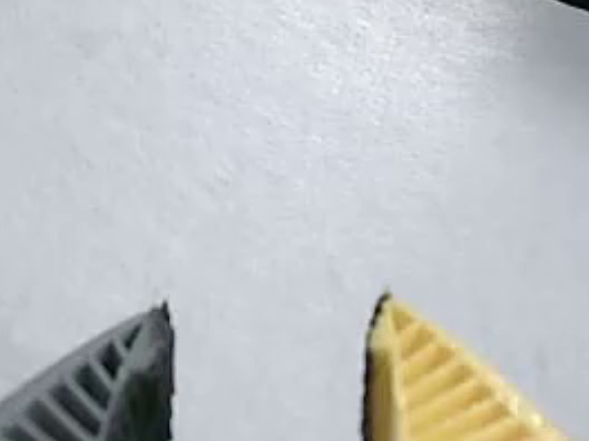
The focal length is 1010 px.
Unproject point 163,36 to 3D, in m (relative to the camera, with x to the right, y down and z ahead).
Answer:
(-0.053, -0.074, 0.401)

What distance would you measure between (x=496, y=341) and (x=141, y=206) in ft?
0.40

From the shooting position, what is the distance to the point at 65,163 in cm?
34.1

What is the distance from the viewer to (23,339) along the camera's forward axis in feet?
0.94

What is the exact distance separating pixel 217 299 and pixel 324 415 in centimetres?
4.9

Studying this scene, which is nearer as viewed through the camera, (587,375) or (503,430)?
(503,430)

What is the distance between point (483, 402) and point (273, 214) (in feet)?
0.77

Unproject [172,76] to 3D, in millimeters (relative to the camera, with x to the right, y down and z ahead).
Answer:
(-47, -55, 384)

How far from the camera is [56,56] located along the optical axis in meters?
0.38

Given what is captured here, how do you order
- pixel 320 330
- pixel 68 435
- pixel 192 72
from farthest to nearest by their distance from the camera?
pixel 192 72 > pixel 320 330 > pixel 68 435

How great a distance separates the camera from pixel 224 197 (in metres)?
0.34

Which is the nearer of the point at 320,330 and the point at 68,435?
the point at 68,435

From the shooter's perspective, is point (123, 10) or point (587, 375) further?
point (123, 10)

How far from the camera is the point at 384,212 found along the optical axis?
13.84 inches

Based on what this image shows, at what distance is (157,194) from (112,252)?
0.03 metres

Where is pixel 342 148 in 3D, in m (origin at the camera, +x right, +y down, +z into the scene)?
(0.018, -0.027, 0.372)

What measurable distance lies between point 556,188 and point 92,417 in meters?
0.30

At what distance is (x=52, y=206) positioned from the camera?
326 mm

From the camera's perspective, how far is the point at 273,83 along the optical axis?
0.39m

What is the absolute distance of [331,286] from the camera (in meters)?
0.32

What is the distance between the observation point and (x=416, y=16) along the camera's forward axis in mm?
444

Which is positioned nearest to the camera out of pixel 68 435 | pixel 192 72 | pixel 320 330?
pixel 68 435

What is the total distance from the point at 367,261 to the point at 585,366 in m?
0.07
